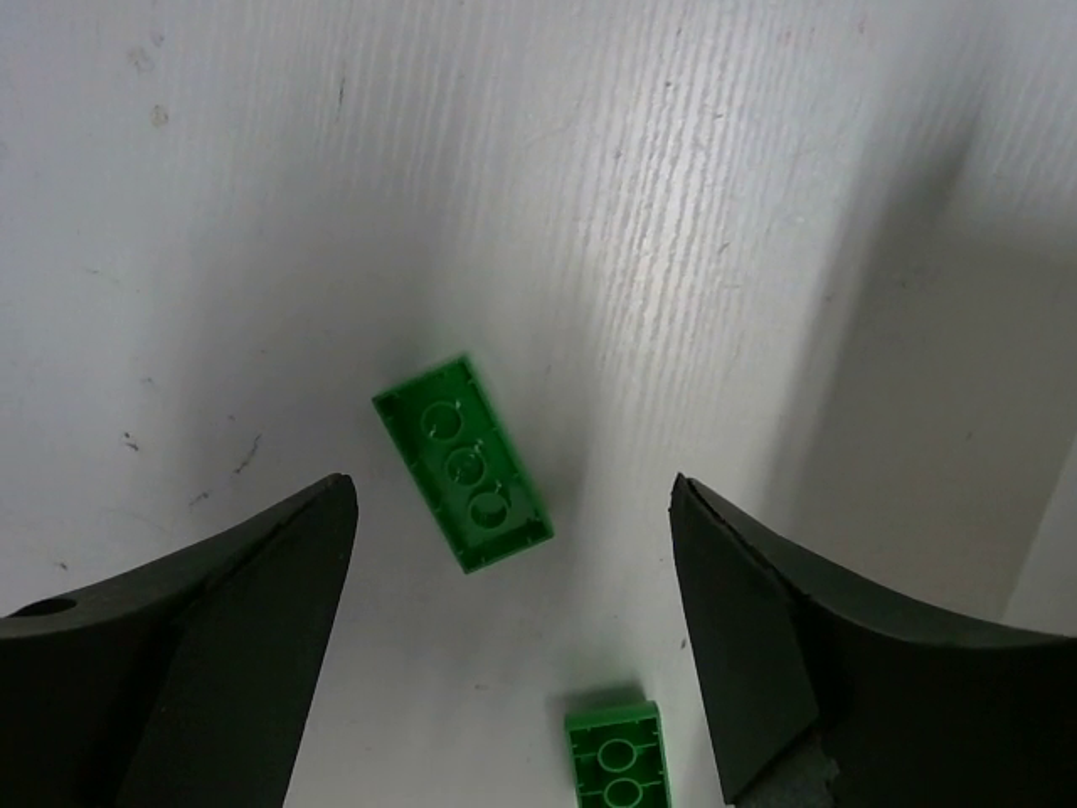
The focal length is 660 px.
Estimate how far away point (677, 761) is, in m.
0.246
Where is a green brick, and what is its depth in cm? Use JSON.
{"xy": [443, 425], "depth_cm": 20.5}
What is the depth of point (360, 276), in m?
0.200
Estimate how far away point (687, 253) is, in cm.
20.0
